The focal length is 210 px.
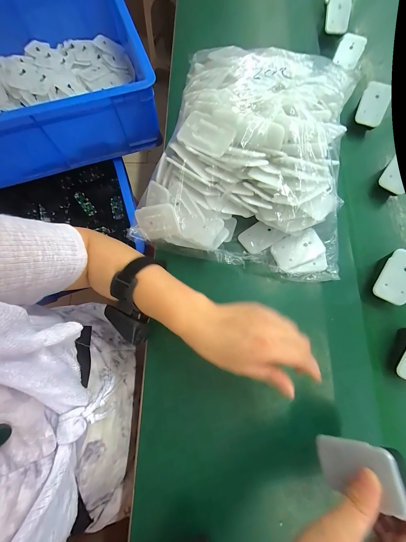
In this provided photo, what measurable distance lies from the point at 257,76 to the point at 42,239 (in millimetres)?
312

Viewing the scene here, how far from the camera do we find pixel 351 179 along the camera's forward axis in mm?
358

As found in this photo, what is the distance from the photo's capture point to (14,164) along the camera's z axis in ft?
1.427

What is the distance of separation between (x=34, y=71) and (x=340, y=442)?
2.643 feet

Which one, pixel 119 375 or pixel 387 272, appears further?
pixel 119 375

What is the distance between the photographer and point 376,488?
17.3cm

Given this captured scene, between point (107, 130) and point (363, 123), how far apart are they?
47.6 centimetres

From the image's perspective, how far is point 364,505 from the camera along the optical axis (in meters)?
0.170

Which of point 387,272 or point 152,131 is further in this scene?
point 152,131

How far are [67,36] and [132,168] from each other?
2.334ft

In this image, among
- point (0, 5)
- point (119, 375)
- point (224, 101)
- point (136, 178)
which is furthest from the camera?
point (136, 178)

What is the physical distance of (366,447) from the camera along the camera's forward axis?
0.187 metres

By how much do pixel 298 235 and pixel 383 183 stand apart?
0.160 metres

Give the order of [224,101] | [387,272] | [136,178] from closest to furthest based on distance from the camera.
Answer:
1. [224,101]
2. [387,272]
3. [136,178]

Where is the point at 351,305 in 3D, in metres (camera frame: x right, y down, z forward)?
(0.213, 0.049, 0.305)

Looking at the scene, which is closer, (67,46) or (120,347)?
(120,347)

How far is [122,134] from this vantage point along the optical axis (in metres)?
0.463

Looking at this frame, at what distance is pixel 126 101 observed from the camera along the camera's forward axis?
395mm

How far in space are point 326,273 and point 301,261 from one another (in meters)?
0.039

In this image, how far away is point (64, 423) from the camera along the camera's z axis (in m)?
0.199

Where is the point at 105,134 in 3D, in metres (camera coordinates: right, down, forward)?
(-0.206, -0.288, 0.449)

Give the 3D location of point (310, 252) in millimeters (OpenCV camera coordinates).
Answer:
(152, -26, 300)

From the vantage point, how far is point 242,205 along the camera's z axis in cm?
28.6
